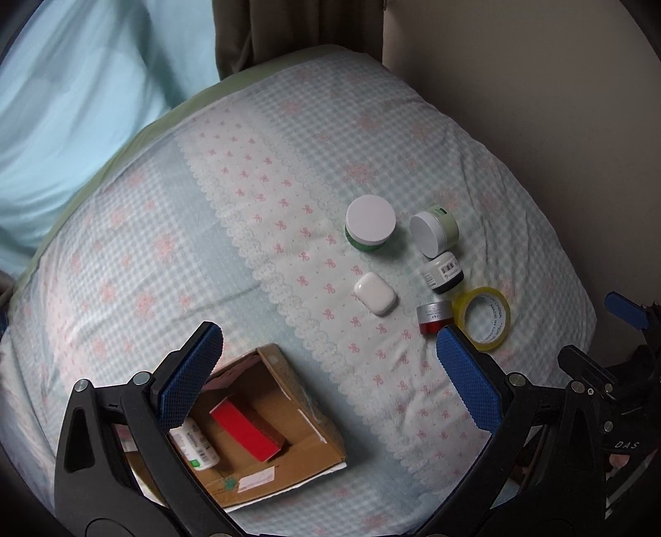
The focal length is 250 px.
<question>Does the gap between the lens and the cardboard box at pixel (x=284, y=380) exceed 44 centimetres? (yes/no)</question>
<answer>no</answer>
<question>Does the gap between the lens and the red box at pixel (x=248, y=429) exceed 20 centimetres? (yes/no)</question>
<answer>yes</answer>
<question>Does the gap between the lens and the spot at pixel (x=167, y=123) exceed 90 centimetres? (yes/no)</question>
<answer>no</answer>
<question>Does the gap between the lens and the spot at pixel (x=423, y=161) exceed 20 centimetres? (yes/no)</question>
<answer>yes</answer>
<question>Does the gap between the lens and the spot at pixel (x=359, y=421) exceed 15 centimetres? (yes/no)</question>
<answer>yes</answer>
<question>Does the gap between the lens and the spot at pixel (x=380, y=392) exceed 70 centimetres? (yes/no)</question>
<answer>no</answer>
